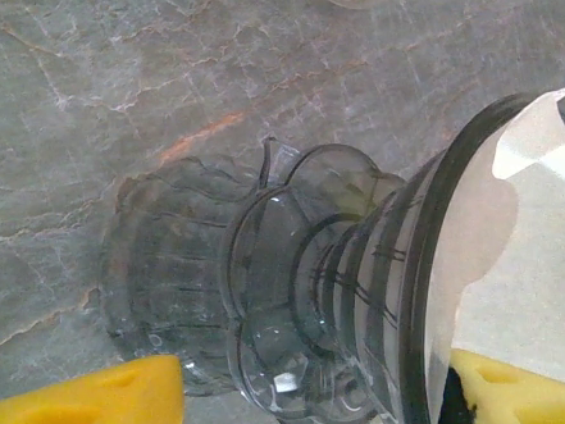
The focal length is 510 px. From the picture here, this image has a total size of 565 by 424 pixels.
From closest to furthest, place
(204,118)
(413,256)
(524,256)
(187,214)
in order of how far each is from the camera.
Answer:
(413,256) < (524,256) < (187,214) < (204,118)

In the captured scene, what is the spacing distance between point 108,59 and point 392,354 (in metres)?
0.19

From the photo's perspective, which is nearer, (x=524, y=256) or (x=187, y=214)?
(x=524, y=256)

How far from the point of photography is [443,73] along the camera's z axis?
383 mm

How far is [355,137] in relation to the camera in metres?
0.32

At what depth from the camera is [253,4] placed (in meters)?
0.28

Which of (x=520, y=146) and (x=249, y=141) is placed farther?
(x=249, y=141)

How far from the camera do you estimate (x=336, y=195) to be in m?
0.17

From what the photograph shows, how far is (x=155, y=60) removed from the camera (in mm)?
241

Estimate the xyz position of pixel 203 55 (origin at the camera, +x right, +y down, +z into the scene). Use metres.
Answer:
(-0.041, -0.080, 0.257)

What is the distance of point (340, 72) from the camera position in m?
0.32

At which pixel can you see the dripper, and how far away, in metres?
(369,293), 0.105 metres

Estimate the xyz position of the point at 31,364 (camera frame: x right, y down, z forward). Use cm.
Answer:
(-10.1, 6.1, 20.7)

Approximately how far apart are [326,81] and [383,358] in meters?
0.24

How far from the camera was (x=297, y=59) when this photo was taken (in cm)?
29.5

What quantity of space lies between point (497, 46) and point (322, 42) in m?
0.21

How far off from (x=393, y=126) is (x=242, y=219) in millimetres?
218

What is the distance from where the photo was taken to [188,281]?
18.0 centimetres
